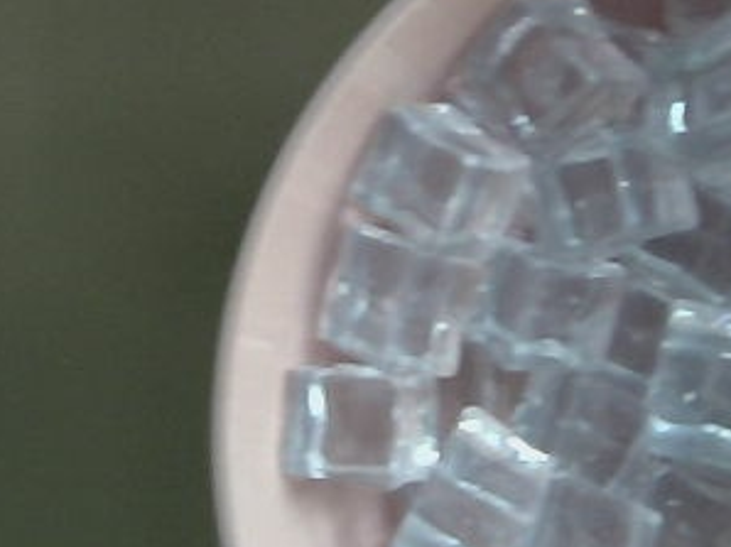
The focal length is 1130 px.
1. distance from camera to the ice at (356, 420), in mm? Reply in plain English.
The ice at (356, 420) appears at a camera distance of 204 mm.
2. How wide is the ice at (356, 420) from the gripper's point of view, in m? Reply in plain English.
For the ice at (356, 420), the width is 0.03 m.
